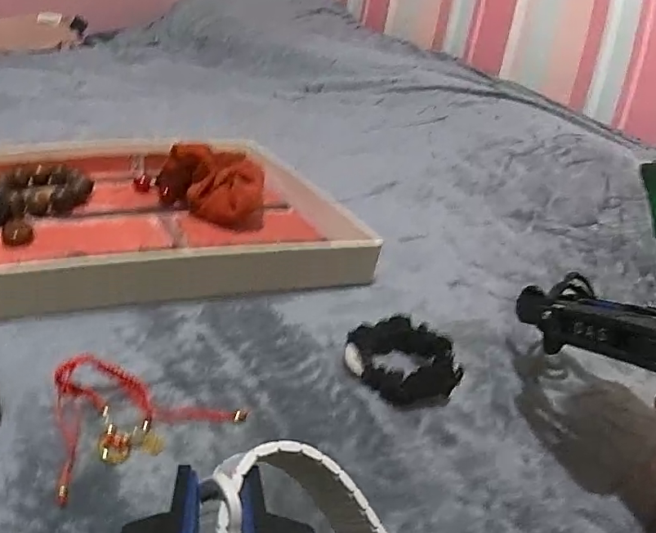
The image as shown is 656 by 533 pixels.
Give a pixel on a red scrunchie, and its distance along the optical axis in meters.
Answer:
(222, 186), 0.397 meters

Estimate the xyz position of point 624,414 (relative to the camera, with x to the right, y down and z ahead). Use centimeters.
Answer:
(23.1, 9.7, 32.3)

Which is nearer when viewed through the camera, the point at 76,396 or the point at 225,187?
the point at 76,396

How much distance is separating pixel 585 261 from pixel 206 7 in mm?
1540

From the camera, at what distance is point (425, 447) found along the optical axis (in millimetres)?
245

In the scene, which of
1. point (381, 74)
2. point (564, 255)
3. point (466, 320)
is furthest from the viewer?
point (381, 74)

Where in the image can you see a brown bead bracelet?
(33, 195)

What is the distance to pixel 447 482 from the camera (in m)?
0.227

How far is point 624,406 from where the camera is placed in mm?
331

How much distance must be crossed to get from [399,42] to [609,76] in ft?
2.250

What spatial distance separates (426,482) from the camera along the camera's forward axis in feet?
0.736

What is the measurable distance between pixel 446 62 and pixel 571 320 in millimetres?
1292

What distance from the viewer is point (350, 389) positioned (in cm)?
26.5

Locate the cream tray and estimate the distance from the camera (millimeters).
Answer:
[122, 288], 267 millimeters

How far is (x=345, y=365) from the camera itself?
0.283m

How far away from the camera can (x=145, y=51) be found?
1.358 meters

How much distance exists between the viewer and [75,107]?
26.37 inches

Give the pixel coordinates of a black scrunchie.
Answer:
(406,360)

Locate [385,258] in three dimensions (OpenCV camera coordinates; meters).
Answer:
(0.048, -0.007, 0.419)

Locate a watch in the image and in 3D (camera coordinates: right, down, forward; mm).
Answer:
(322, 476), at (0, 57, 131)

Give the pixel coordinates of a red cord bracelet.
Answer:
[107,421]

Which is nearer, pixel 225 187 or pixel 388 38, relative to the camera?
pixel 225 187

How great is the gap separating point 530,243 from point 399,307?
23.9cm
